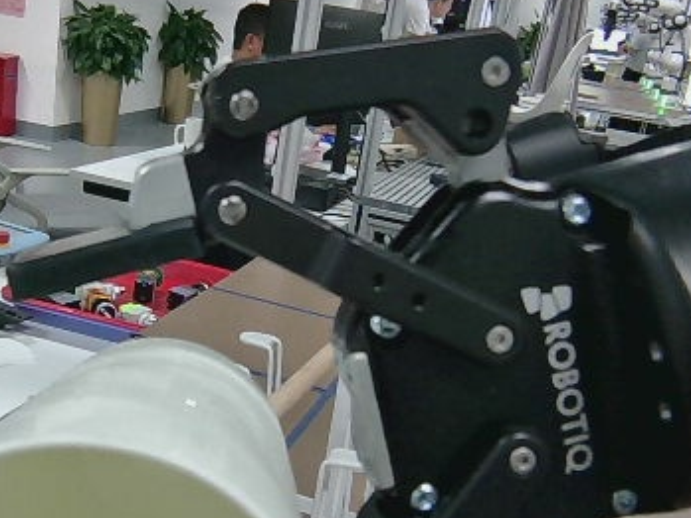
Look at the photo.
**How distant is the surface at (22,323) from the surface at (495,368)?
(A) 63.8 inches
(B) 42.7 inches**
(B)

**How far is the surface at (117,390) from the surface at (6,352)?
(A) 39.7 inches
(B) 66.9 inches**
(A)

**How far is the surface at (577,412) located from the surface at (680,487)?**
0.9 inches

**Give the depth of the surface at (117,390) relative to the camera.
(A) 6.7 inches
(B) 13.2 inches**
(A)

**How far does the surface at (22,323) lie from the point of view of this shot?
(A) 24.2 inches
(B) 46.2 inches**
(B)

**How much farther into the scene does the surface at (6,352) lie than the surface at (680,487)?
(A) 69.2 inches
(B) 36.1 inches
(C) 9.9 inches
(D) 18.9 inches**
(B)

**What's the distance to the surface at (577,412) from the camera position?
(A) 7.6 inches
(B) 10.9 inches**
(A)

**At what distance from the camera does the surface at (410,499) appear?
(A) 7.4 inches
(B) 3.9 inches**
(A)

